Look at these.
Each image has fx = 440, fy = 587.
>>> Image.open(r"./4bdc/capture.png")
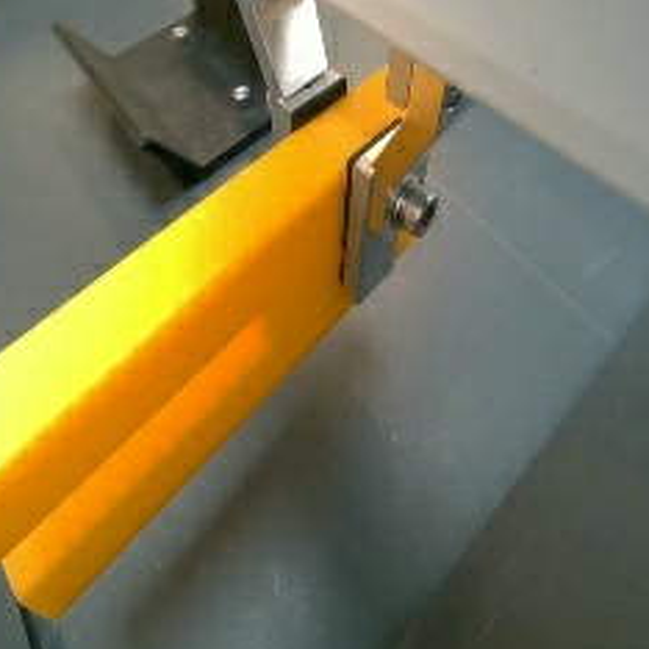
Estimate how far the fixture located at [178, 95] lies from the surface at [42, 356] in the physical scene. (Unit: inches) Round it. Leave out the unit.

9

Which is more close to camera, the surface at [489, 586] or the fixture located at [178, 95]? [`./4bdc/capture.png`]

surface at [489, 586]

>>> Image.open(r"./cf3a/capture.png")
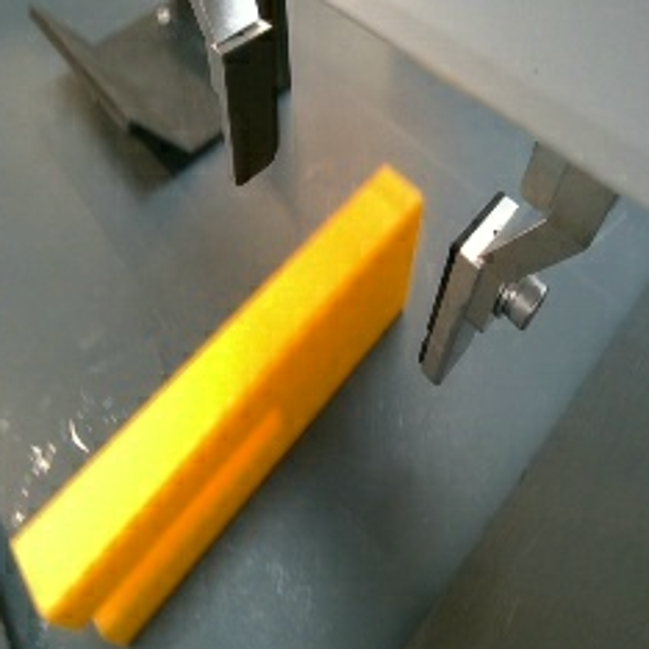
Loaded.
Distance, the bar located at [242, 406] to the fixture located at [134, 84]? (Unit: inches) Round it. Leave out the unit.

8

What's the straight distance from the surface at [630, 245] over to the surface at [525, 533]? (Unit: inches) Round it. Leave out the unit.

6

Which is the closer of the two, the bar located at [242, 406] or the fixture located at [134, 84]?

bar

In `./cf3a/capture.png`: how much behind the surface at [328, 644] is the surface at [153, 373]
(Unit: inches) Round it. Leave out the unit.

2

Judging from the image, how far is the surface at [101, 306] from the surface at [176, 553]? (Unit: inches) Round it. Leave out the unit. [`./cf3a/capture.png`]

4

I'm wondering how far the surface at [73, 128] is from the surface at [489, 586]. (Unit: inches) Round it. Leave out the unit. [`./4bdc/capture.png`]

12

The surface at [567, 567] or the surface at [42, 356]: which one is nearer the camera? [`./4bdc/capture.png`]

surface at [42, 356]

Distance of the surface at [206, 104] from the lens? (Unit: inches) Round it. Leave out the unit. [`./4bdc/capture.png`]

11

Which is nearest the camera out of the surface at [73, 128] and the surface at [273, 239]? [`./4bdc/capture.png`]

surface at [273, 239]

